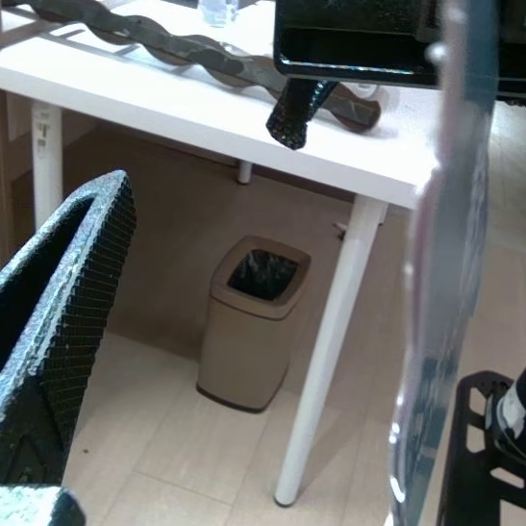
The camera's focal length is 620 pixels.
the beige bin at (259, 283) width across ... 6.6 inches.
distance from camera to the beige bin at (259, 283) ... 49.6 inches.
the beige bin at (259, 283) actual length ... 14.0 inches.
